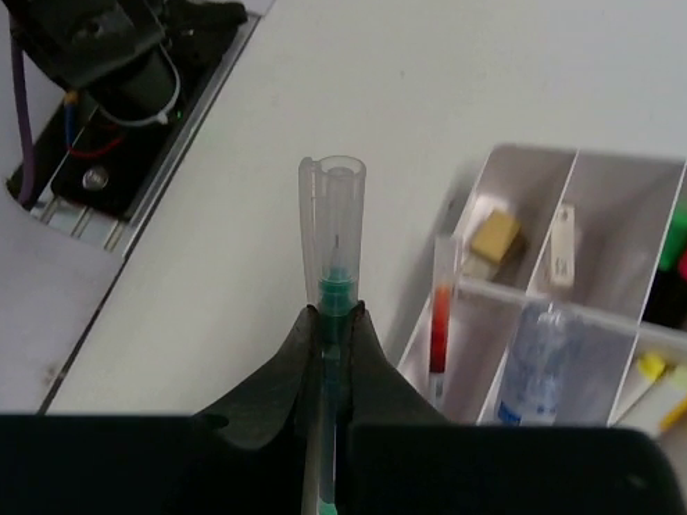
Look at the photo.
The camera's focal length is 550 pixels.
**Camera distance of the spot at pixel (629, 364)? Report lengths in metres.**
0.259 metres

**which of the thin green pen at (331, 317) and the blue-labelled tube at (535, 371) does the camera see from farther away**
The blue-labelled tube

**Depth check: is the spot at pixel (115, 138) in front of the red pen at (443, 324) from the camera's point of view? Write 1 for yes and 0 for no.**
0

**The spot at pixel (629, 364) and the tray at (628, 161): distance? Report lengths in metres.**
0.111 metres

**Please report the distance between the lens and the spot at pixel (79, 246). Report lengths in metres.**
0.412 metres

